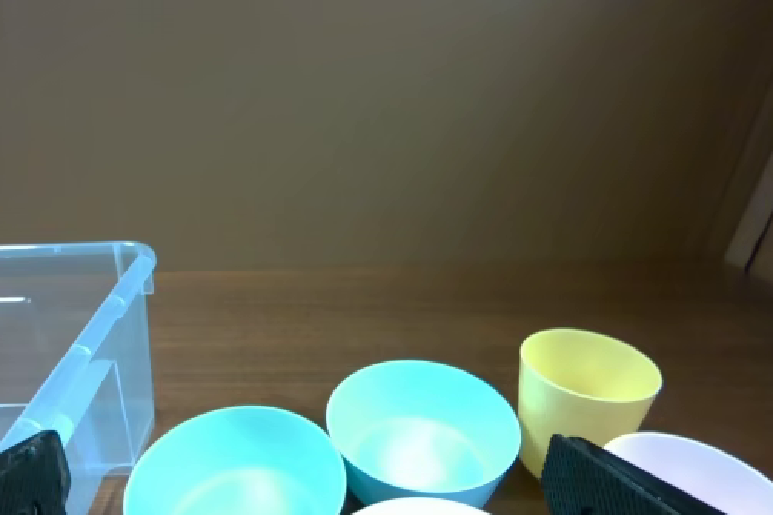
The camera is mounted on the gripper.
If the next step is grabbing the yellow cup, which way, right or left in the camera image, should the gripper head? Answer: Right.
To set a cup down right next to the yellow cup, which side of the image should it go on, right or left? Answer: Right.
